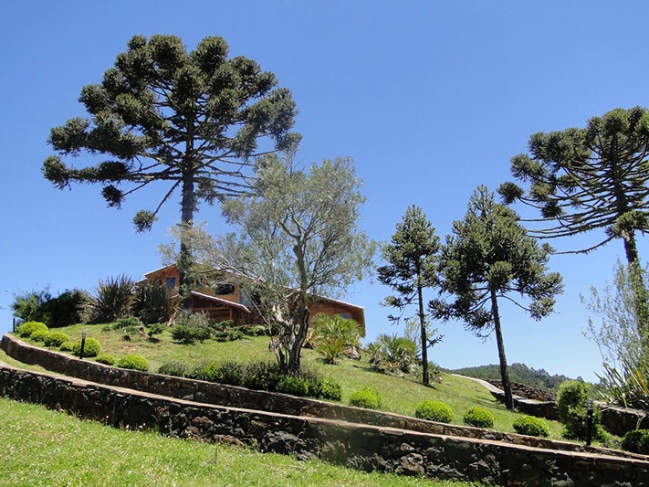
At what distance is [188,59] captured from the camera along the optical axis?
29.6 m

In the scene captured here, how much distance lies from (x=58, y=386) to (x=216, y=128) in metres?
23.1

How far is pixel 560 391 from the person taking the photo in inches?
536

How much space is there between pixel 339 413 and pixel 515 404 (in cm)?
1385

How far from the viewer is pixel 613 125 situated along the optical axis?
21801mm

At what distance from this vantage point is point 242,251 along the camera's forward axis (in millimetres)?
17521

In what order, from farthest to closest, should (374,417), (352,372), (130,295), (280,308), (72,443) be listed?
(130,295), (352,372), (280,308), (374,417), (72,443)

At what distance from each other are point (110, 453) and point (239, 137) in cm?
2516

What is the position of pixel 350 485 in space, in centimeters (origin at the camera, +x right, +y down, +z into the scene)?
(35, 334, 692)

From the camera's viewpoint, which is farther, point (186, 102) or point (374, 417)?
point (186, 102)

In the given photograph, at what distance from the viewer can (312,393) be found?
1346cm

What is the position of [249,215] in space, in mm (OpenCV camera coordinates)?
(-2635, -993, 17557)

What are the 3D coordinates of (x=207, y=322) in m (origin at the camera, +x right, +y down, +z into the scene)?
(-5.99, 4.02, 25.57)

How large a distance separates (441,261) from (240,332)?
10.8 m

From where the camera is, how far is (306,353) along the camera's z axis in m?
22.3

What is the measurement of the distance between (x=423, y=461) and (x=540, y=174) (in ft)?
69.4

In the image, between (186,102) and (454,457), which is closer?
(454,457)

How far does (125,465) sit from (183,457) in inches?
36.4

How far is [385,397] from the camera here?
15.3m

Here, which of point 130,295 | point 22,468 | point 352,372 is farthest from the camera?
point 130,295

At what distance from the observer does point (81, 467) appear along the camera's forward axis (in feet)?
20.1

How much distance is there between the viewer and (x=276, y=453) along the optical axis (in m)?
8.45

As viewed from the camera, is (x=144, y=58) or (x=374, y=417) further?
(x=144, y=58)
